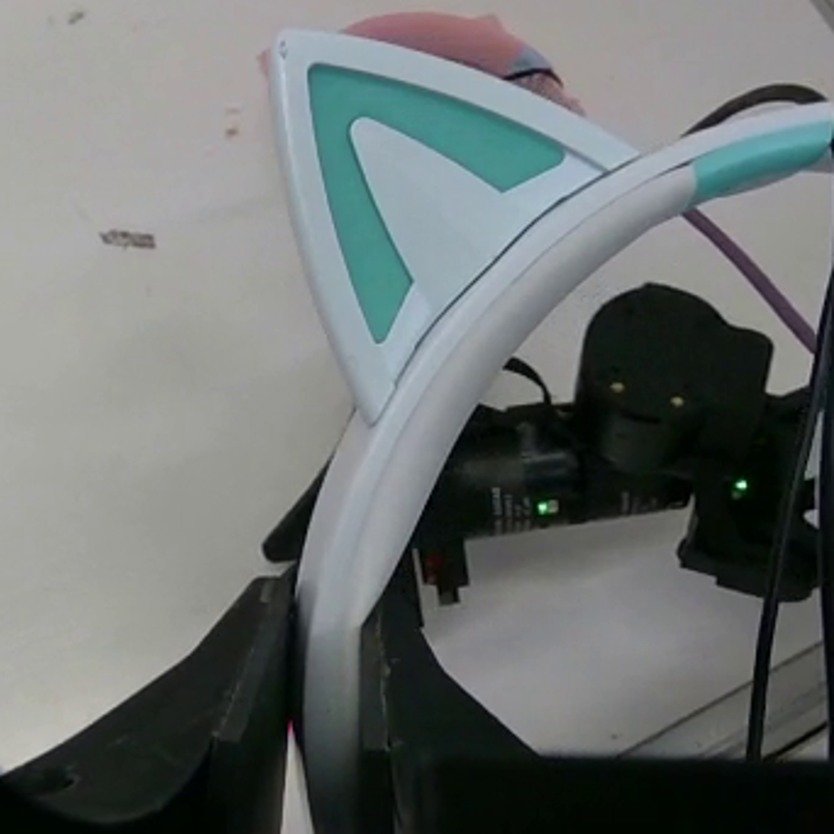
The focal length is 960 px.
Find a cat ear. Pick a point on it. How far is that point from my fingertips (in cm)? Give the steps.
Where the fingertips would meet: pixel (326, 606), depth ≈ 14.9 cm
Cat ear: pixel (423, 162), depth ≈ 11.9 cm
Forward = object depth - fingertip depth = 11.9 - 14.9 = -3.0 cm
Right of the fingertips ≈ 1.3 cm
Down from the fingertips ≈ -5.9 cm
Straight-line distance = √(forward² + right² + down²) = √((-3.0)² + 1.3² + (-5.9)²) = 6.7 cm
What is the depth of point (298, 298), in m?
0.569
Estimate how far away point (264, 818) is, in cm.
10.9
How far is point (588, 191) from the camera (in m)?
0.122
